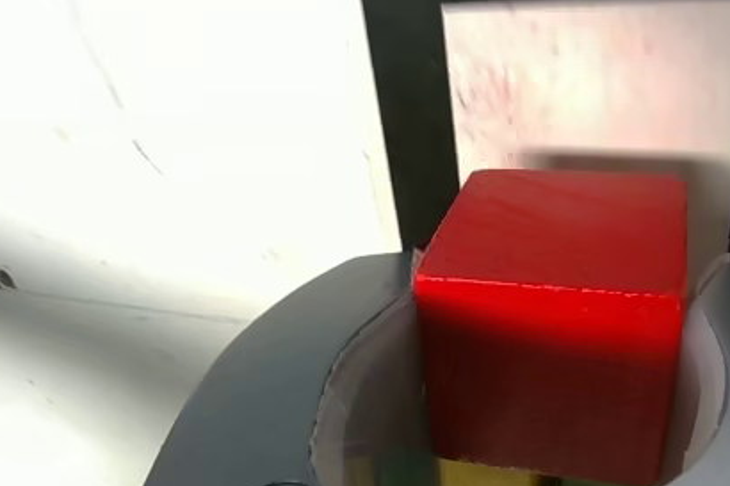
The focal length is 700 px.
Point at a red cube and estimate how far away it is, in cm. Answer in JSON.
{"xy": [554, 326], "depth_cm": 10.2}
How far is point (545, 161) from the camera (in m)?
0.157
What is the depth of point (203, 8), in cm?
16.2
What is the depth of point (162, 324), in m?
0.240
